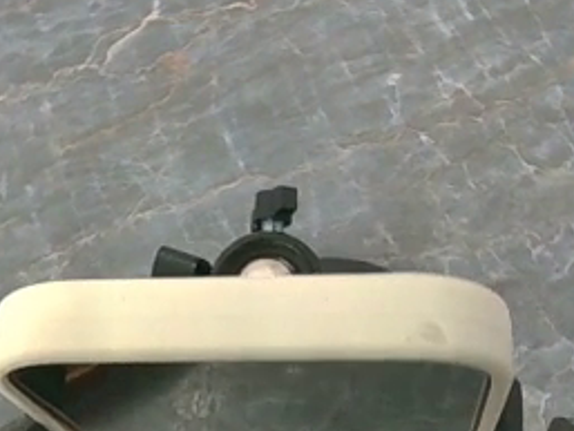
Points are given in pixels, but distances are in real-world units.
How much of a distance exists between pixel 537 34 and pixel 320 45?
9.9 cm

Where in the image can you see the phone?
(257, 405)

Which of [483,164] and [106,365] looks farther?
[483,164]

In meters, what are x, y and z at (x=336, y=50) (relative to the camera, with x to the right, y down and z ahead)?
(0.023, -0.076, 0.418)

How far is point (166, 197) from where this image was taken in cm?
40.5

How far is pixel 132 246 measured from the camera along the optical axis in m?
0.399

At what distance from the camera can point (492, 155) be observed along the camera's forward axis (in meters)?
0.389

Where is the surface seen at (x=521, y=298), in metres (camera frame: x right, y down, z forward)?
(0.099, 0.035, 0.364)

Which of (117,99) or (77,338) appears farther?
(117,99)

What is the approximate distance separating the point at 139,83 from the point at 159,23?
33mm

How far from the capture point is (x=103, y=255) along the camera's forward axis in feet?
1.313

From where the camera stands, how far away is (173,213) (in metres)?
0.402

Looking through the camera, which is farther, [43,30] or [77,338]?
[43,30]

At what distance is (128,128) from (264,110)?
2.57 inches

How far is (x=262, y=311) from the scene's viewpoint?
113 mm

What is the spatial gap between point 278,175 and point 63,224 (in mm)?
102

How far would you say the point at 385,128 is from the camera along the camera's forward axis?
1.315 feet

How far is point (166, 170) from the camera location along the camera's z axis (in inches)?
16.15
